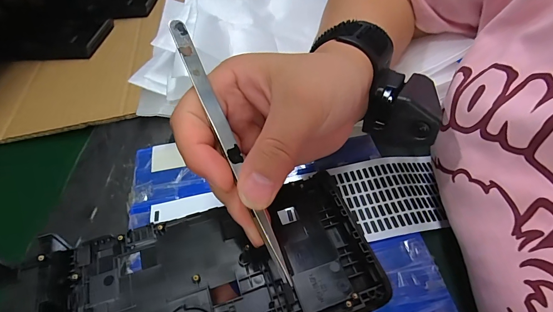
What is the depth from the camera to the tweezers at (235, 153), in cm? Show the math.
Opposite edges: (173, 20), (291, 285)
True span across the view ≈ 13.3 cm
Apparent span = √((291 − 173)² + (285 − 20)²) = 290 px
Focal length ≈ 320 px
Depth = focal length × true span ÷ apparent span = 320 × 13.3 ÷ 290 = 14.7 cm
